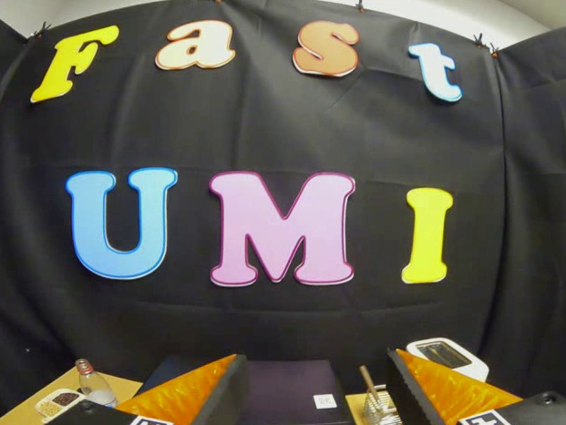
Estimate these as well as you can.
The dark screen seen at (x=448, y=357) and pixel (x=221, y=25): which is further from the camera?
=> Looks like pixel (x=221, y=25).
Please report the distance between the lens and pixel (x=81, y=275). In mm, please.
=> It's 651 mm away.
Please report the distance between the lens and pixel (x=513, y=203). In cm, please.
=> Around 74 cm.
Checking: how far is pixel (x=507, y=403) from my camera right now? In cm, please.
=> That's 6 cm.
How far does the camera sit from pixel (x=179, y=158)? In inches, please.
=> It's roughly 27 in from the lens.
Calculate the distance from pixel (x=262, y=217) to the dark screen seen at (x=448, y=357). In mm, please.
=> 563 mm or so.
